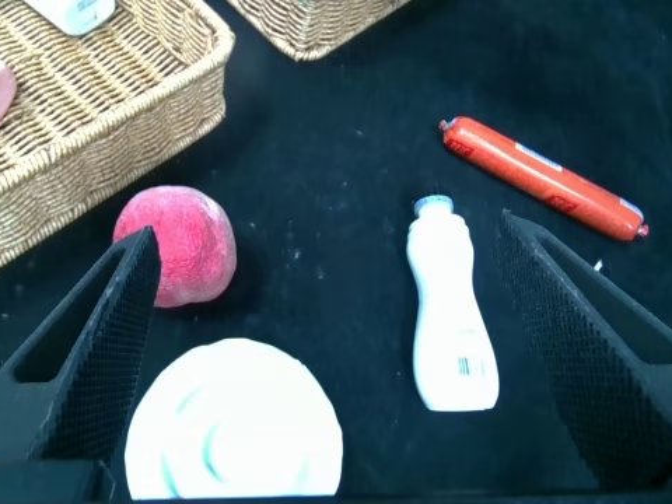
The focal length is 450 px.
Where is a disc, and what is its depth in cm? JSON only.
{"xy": [231, 429], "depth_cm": 23.4}
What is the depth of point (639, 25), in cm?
47.2
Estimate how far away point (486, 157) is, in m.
0.343
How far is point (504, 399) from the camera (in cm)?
28.4
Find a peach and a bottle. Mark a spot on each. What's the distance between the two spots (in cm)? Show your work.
Peach: at (179, 245), depth ≈ 22.3 cm
Bottle: at (450, 322), depth ≈ 26.5 cm
Difference in the image plane ≈ 15.5 cm
Depth difference = 26.5 − 22.3 = 4.2 cm
Total distance = √(difference in the image plane² + depth difference²) = √(15.5² + 4.2²) = 16.1 cm
